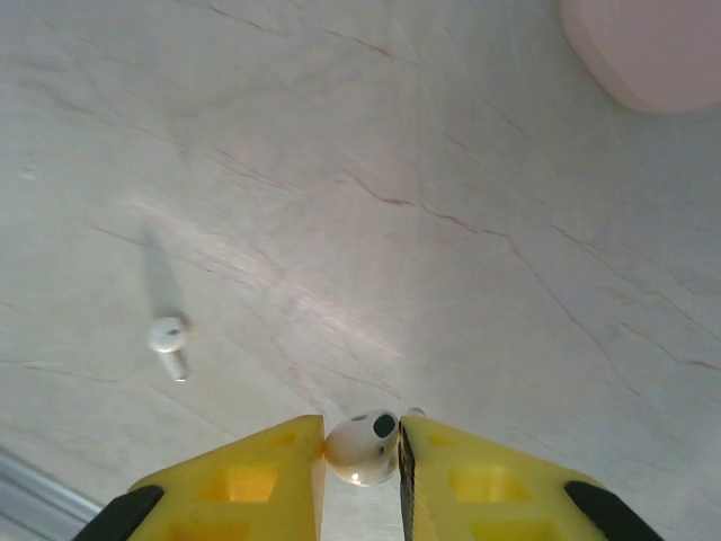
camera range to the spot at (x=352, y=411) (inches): 8
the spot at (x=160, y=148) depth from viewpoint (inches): 7
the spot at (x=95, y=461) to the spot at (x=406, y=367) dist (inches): 7
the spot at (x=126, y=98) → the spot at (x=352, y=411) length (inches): 7
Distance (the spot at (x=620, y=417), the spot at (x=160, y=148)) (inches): 9
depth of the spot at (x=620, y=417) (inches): 7
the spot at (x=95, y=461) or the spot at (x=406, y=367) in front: spot at (x=406, y=367)
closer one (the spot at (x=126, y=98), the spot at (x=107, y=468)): spot at (x=126, y=98)
